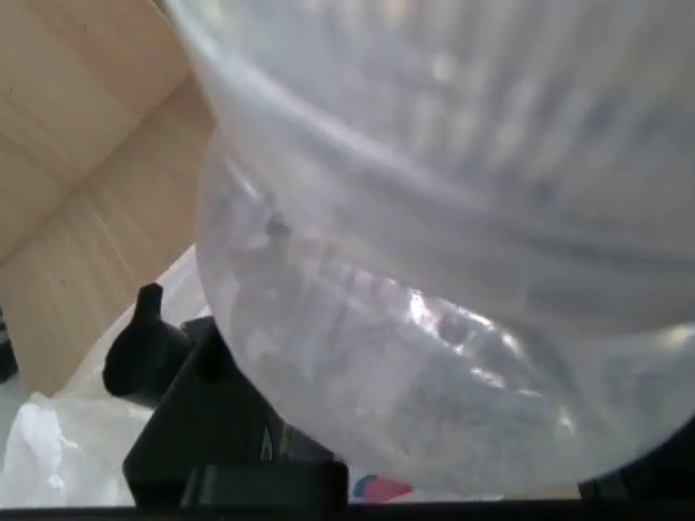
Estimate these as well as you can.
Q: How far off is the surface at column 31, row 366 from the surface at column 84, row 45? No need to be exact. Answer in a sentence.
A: That's roughly 0.31 m.
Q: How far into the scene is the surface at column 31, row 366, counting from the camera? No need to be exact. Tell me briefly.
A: Looks like 0.41 m.
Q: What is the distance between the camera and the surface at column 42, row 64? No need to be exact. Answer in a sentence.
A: It's about 0.46 m away.
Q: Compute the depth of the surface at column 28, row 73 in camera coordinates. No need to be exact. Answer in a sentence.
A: Its depth is about 0.46 m.
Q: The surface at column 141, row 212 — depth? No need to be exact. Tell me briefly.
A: 0.47 m, roughly.
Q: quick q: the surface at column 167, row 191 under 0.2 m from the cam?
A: no
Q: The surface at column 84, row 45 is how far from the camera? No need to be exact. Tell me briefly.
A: Maybe 0.47 m.
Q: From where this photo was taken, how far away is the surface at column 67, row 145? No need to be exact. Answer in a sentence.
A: It's 0.51 m away.
